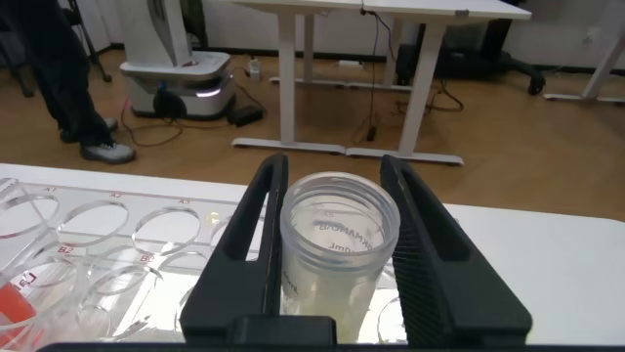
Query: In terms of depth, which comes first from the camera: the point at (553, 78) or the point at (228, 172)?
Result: the point at (228, 172)
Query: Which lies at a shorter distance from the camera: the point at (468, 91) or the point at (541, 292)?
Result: the point at (541, 292)
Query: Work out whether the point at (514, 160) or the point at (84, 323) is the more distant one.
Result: the point at (514, 160)
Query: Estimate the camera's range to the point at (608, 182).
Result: 152 cm
